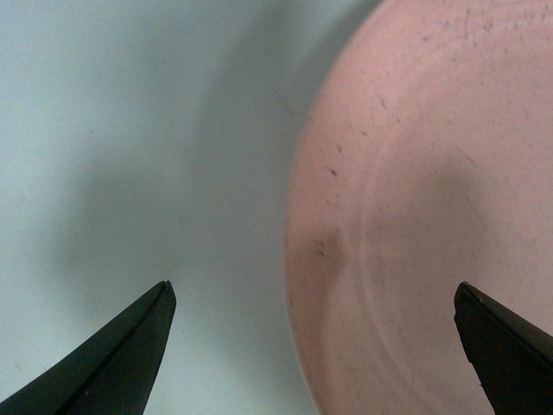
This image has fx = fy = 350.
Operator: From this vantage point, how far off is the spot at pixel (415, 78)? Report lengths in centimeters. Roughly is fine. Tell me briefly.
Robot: Relative to the camera, the spot at pixel (415, 78) sits at a depth of 13 centimeters.
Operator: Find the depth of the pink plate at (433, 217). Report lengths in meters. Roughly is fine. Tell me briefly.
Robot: From where the picture was taken, the pink plate at (433, 217) is about 0.14 meters away.
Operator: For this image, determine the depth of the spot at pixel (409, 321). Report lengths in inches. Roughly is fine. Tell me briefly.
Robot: The camera is separated from the spot at pixel (409, 321) by 5 inches.
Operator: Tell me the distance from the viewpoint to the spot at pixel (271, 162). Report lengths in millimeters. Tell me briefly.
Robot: The spot at pixel (271, 162) sits 144 millimeters from the camera.
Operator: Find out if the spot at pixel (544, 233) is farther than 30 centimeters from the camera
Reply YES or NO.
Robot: NO.
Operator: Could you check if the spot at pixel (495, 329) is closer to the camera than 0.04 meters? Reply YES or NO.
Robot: NO.
